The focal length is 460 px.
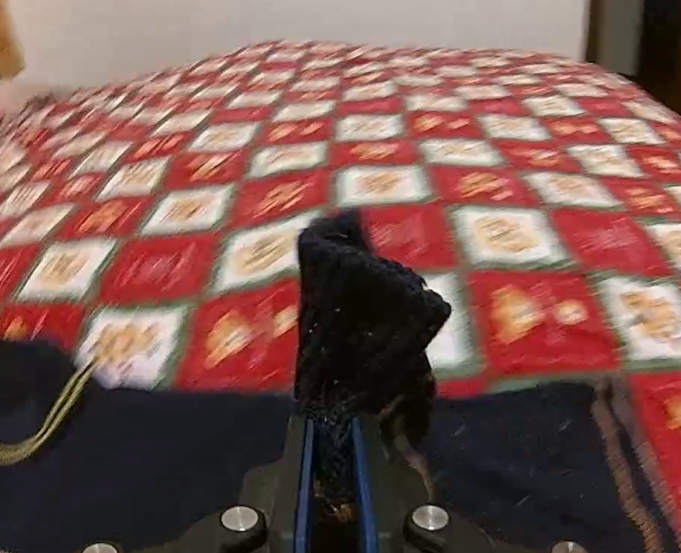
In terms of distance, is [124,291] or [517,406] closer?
[517,406]

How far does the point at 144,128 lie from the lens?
2.207 feet

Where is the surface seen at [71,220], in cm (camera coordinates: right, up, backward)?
(-29.4, 6.7, -43.9)

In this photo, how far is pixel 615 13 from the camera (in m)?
2.876

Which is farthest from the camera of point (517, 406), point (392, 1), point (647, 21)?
point (647, 21)

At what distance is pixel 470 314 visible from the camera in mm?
285

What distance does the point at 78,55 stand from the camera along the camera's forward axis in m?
1.507

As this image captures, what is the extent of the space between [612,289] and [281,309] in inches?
9.54

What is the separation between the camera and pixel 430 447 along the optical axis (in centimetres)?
21.3

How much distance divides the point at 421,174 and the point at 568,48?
1.948 meters

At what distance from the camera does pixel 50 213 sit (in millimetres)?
461

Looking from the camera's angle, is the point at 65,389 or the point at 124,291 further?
the point at 124,291

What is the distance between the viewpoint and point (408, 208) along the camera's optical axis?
39.1 centimetres

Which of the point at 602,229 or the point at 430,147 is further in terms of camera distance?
the point at 430,147

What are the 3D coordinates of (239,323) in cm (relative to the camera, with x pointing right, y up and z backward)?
(-6.8, -3.2, -30.4)

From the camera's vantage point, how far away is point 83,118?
81.4 cm

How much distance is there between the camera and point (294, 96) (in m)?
0.731

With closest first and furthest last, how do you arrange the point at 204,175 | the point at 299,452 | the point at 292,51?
the point at 299,452 < the point at 204,175 < the point at 292,51

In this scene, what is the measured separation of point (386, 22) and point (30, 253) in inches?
68.80

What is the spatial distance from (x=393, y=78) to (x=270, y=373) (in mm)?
697

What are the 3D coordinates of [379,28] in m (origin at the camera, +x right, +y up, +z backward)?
(0.168, 1.039, -1.708)

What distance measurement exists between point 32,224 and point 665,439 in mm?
616

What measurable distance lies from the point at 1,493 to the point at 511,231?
40.5 centimetres
